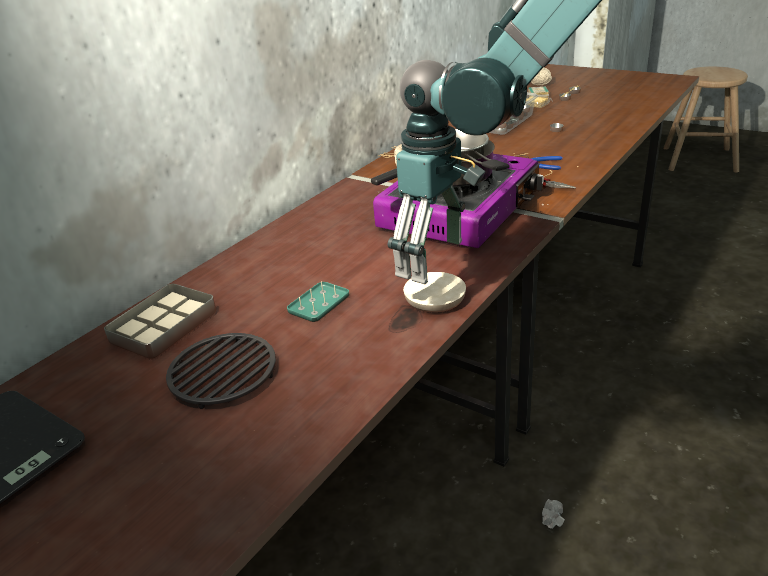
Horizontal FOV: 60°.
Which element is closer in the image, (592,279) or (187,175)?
(187,175)

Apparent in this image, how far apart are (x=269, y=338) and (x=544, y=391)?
119.3 centimetres

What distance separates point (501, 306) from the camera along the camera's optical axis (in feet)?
5.22

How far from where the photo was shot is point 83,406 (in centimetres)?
107.0

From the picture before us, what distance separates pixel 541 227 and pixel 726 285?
144.3 cm

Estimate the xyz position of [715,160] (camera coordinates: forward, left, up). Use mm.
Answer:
(3516, -1749, 673)

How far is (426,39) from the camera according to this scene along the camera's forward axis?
1980 mm

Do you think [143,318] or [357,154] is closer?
[143,318]

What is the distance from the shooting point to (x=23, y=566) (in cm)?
82.2

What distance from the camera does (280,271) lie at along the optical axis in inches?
54.58

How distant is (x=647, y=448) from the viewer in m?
1.88

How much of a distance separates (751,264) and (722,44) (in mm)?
1707

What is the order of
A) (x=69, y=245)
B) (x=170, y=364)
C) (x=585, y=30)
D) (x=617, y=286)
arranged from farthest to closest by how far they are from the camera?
(x=585, y=30) → (x=617, y=286) → (x=69, y=245) → (x=170, y=364)

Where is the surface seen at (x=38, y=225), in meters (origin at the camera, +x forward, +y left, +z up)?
(1.146, 0.594, 0.107)

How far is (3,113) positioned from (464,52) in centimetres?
150.5

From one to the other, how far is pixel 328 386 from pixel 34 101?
66.7cm

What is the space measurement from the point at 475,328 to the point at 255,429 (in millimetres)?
1527

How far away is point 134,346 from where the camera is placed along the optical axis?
116.3cm

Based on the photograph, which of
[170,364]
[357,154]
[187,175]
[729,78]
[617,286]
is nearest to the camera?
[170,364]

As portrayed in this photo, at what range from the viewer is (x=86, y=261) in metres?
1.24

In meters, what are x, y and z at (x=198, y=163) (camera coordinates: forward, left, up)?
(1.396, 0.389, 0.261)

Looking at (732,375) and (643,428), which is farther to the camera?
(732,375)

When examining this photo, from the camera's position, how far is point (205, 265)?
4.703 feet
